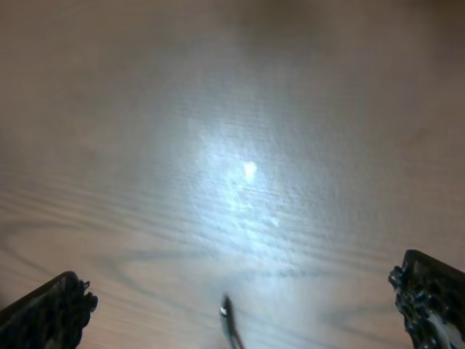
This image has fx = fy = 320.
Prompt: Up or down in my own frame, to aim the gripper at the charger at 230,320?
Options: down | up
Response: down

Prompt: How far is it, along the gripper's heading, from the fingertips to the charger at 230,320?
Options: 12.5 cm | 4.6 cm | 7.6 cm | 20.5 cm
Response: 12.5 cm

